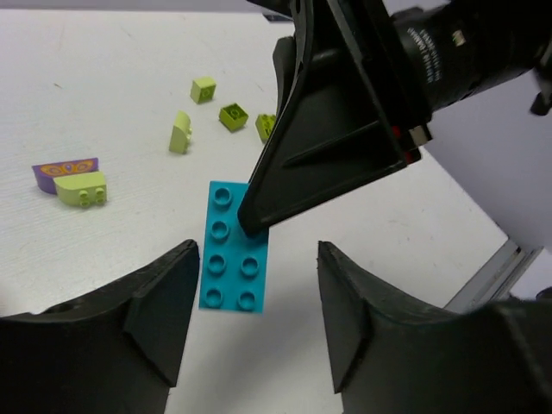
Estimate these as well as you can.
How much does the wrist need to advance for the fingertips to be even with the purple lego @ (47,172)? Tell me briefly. Close to 6.6 inches.
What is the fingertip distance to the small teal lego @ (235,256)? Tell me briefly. 0.7 inches, roughly.
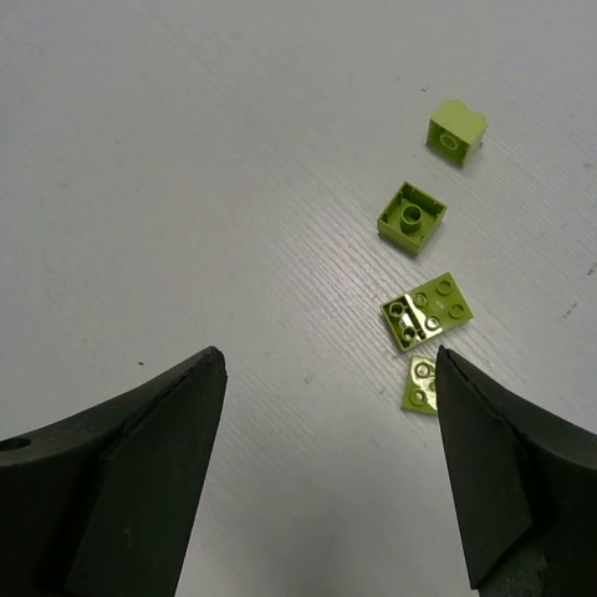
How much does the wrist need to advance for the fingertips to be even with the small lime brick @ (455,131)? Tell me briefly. Close to 7.7 inches.
